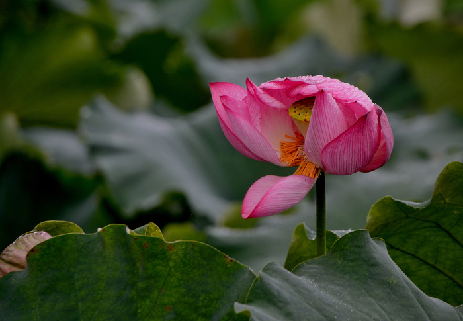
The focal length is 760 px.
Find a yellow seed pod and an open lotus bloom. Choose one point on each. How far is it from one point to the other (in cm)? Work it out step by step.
Yellow seed pod: pixel (302, 109), depth: about 73.2 cm
Open lotus bloom: pixel (301, 134), depth: about 76.4 cm
Gap in the image plane: about 2.3 cm
Depth gap = 76.4 - 73.2 = 3.2 cm
Total distance = sqrt(gap in the image plane^2 + depth gap^2) = sqrt(2.3^2 + 3.2^2) = 3.9 cm
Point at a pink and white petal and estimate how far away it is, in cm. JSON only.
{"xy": [323, 126], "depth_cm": 69.9}
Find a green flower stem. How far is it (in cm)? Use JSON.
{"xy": [321, 215], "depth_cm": 72.5}
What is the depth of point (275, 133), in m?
0.767
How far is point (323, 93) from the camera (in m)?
0.692
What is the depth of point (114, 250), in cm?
72.6
